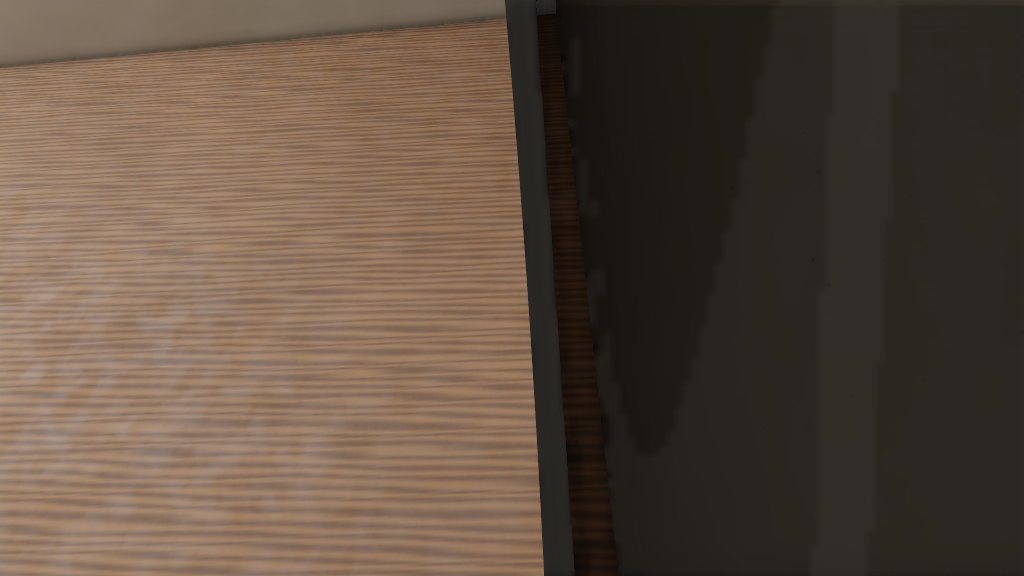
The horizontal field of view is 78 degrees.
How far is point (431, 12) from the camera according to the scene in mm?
1658

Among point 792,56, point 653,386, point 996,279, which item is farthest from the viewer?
point 653,386

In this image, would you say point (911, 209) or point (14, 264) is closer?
point (911, 209)

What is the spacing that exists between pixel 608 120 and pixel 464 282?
1.983 ft

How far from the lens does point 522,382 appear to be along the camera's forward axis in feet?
3.029

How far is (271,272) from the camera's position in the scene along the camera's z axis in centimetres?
112.5

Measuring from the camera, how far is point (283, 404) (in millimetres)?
938

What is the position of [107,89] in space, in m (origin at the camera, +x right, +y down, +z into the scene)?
(-1.031, -0.506, 1.626)

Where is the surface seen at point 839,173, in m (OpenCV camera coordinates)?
(0.055, -0.019, 0.108)

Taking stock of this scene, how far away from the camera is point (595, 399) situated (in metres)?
0.893

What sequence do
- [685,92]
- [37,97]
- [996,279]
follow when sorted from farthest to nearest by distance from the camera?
[37,97]
[685,92]
[996,279]

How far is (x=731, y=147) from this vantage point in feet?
0.558

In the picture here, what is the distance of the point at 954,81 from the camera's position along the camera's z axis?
3.00 inches

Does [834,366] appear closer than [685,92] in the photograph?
Yes

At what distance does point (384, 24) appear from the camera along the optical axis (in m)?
1.681

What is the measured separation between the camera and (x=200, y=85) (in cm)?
159.3

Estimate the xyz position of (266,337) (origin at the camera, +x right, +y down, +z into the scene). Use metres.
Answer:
(-0.395, 0.080, 1.027)

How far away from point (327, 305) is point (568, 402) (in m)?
0.440

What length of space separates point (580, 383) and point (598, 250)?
278mm

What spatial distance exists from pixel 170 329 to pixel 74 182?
56.5cm

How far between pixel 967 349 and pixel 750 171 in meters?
0.086

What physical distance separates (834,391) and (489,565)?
719 mm

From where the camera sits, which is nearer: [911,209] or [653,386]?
[911,209]
